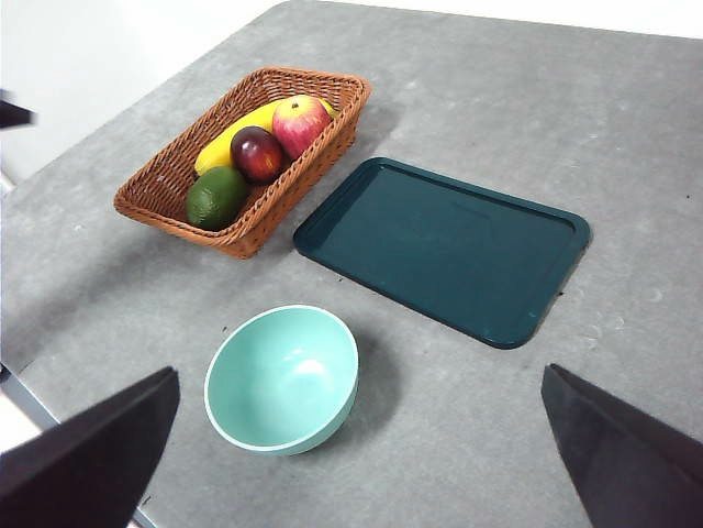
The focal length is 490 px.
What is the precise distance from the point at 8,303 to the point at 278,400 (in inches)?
15.02

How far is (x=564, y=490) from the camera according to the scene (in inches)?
13.12

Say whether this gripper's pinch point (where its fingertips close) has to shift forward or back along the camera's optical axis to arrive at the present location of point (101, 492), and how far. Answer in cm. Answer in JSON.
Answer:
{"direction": "back", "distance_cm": 3.1}

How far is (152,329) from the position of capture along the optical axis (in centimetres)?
50.3

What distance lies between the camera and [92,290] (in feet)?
1.833

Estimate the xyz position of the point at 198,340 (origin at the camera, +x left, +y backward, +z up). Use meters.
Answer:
(0.158, -0.483, -0.076)

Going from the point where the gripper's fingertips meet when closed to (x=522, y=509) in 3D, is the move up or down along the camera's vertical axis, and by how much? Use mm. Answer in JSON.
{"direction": "down", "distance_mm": 135}

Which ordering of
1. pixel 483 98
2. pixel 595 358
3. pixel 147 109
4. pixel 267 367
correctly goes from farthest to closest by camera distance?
pixel 147 109
pixel 483 98
pixel 267 367
pixel 595 358

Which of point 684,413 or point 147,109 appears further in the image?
point 147,109

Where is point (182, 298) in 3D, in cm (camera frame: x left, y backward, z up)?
(18.7, -52.3, -3.8)

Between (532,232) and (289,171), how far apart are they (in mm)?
253

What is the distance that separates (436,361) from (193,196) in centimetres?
31.0

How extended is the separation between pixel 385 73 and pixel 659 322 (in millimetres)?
512

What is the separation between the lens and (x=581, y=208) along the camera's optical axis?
489mm

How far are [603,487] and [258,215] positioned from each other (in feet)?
1.411

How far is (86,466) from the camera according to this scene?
0.288 feet

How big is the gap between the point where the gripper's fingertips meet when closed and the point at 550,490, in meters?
0.276

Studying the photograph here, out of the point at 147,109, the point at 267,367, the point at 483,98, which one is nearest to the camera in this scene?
the point at 267,367

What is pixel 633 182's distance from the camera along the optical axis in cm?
49.7

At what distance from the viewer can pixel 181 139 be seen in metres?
0.606

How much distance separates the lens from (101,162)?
2.413 feet

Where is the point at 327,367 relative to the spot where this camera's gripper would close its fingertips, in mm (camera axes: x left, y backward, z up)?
(28, -295, -59)

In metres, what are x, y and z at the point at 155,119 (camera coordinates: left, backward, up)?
(0.324, -0.789, 0.227)

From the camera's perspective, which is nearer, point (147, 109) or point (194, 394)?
point (194, 394)

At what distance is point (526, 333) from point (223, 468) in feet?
0.874

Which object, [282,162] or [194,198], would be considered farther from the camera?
[282,162]

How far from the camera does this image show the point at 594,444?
9.9cm
